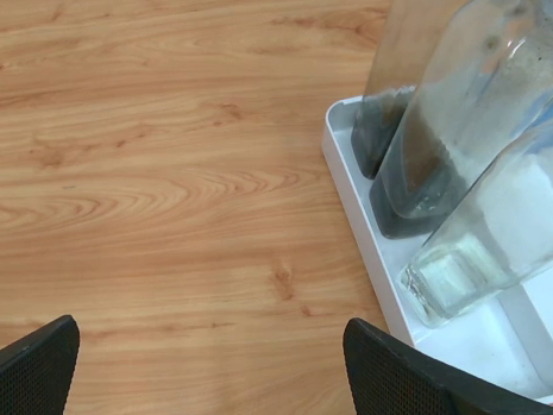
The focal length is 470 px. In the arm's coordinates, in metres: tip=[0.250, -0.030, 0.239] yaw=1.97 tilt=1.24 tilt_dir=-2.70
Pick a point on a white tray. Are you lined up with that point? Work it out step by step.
White tray: at (521, 341)
Where the gripper would land if lowered vertically: (246, 402)
Error right in the image: about 0.211 m
Error up in the image: about 0.041 m
Image right, in the arm's axes = (cos(yaw), sin(yaw)) = (cos(1.97), sin(1.97)) = (-0.389, 0.921)
Image up, in the arm's axes = (-sin(yaw), cos(yaw)) = (-0.921, -0.389)
Move = error right * image right + error up * image up = 0.211 * (-0.389, 0.921) + 0.041 * (-0.921, -0.389) = (-0.120, 0.178) m
Target = tip + move = (0.250, -0.030) + (-0.120, 0.178) = (0.130, 0.148) m
Distance to move = sqrt((-0.120)^2 + 0.178^2) = 0.215 m
Lined up (within 0.02 m)? 0.215 >= 0.02, so no
